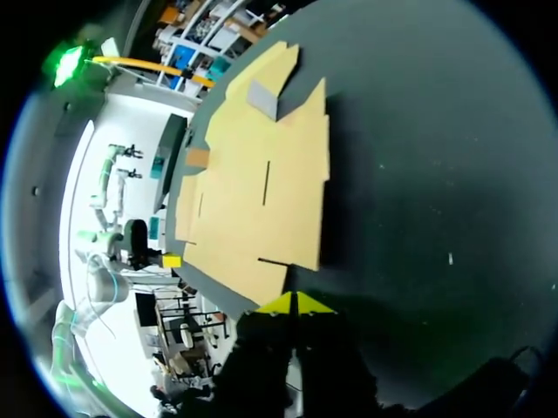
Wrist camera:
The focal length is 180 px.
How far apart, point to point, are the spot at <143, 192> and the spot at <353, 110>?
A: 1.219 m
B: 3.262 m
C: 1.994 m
B
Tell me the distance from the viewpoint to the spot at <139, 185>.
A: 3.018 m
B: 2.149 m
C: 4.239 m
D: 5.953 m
B
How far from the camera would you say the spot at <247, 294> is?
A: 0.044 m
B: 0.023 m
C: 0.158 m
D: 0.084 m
C
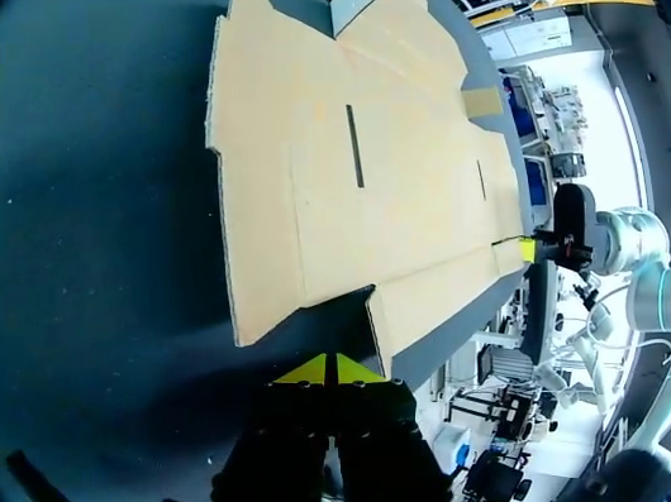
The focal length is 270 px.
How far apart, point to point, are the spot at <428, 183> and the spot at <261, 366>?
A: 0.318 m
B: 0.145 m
B
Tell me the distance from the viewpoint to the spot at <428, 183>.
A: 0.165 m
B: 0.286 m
A
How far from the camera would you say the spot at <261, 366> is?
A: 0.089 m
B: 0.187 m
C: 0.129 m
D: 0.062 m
A
